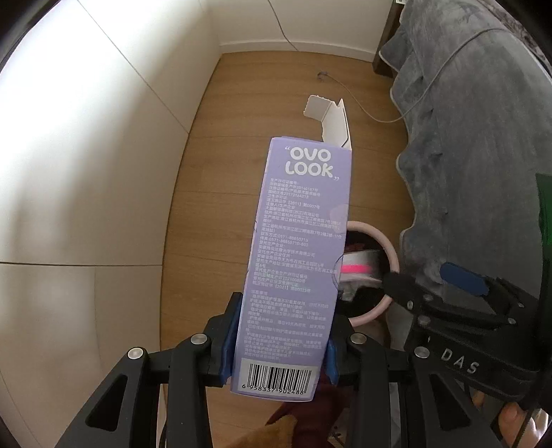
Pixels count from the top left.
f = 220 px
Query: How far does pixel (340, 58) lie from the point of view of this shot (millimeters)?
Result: 666 millimeters
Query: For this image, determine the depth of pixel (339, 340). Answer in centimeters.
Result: 7.5 centimeters
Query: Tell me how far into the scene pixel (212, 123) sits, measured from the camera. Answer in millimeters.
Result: 640 millimeters
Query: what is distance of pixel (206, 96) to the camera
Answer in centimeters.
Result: 66.7 centimeters
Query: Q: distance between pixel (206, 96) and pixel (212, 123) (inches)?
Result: 5.7 inches
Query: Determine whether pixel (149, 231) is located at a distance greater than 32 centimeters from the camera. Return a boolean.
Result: true
